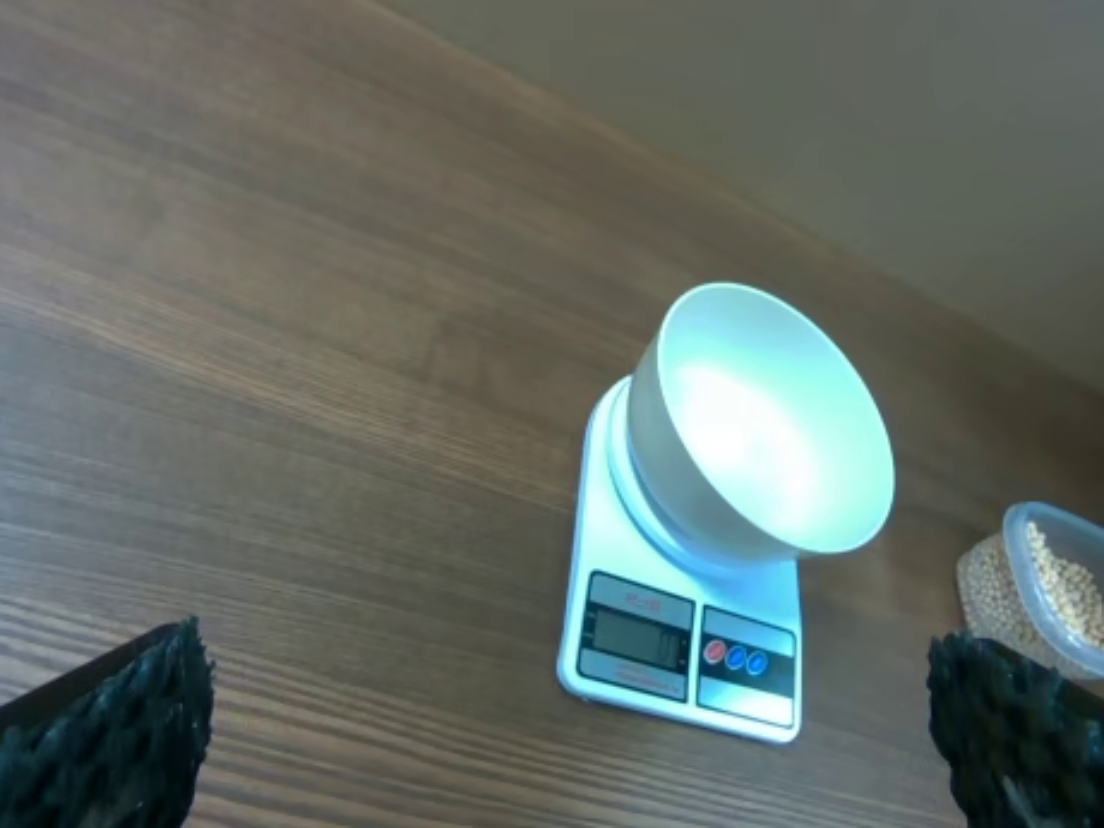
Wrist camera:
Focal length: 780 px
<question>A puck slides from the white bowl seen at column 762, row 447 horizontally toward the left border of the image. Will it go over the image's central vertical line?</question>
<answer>yes</answer>
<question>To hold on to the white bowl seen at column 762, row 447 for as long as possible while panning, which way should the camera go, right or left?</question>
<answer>right</answer>
